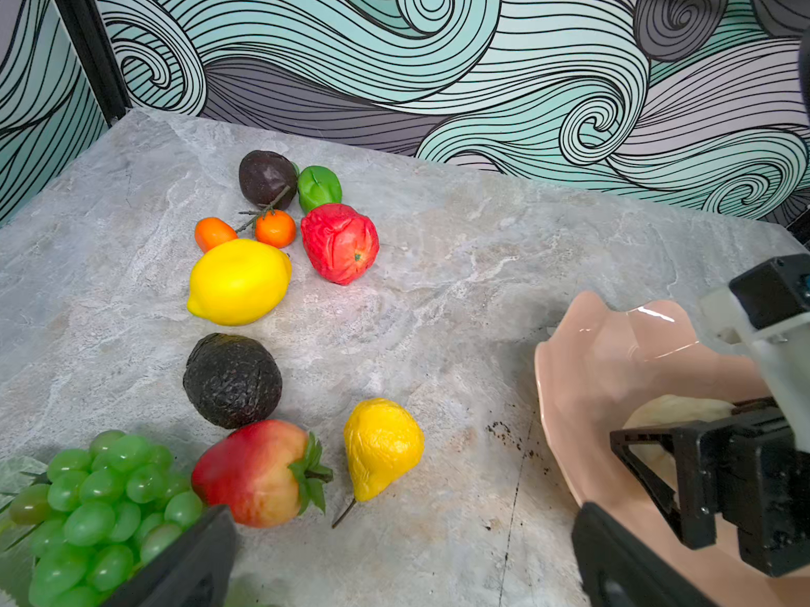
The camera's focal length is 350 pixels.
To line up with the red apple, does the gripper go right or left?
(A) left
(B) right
A
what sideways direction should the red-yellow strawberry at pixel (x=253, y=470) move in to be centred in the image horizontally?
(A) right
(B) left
A
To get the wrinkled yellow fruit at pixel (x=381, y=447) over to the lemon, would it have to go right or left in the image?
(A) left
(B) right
A
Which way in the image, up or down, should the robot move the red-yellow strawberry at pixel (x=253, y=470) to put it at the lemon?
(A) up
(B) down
A
